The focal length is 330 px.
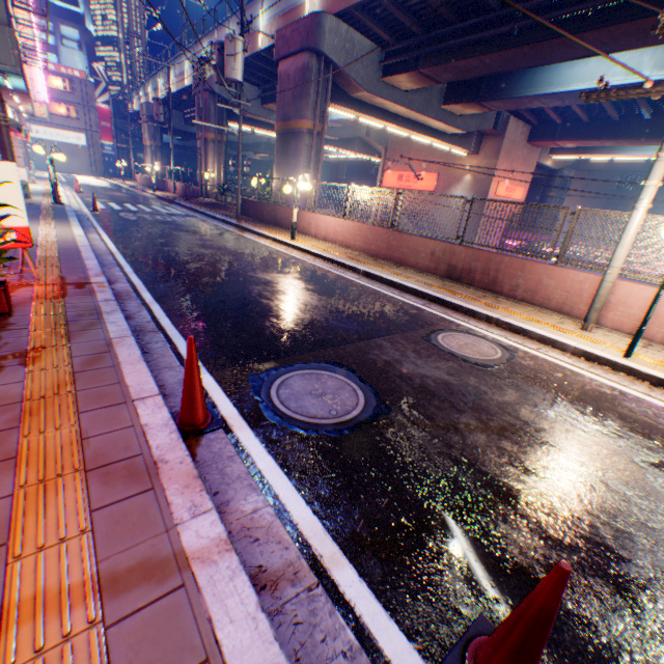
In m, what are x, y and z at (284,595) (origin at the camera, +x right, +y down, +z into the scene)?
(-0.26, 1.44, 1.82)

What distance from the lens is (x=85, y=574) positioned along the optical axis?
1.61 meters

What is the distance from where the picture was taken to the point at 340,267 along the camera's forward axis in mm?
10359

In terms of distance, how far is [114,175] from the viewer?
51.5 m

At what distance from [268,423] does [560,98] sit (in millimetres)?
22167

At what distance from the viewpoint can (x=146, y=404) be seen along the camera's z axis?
285cm

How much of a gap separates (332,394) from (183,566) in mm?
2233

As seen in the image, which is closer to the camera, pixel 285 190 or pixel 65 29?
pixel 285 190

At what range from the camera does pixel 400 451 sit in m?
3.02

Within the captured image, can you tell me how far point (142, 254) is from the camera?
8.67m

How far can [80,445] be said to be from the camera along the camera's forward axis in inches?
92.0

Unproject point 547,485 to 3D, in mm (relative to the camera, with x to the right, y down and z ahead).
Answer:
(1863, 1324, 2873)

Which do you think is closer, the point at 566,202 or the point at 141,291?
the point at 141,291

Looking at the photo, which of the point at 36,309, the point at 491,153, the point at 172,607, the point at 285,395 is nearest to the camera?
the point at 172,607

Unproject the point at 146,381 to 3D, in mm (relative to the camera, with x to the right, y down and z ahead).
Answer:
(-1760, 468, 3154)

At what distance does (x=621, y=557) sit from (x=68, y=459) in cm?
385

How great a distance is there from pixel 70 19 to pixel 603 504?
95.4 meters

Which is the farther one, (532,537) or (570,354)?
(570,354)

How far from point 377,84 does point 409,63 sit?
1.97 m

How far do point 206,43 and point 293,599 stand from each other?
35433mm

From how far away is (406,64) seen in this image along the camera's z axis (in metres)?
16.3

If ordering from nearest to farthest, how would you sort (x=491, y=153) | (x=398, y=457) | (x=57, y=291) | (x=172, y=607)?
(x=172, y=607)
(x=398, y=457)
(x=57, y=291)
(x=491, y=153)

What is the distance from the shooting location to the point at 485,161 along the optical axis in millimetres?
26672
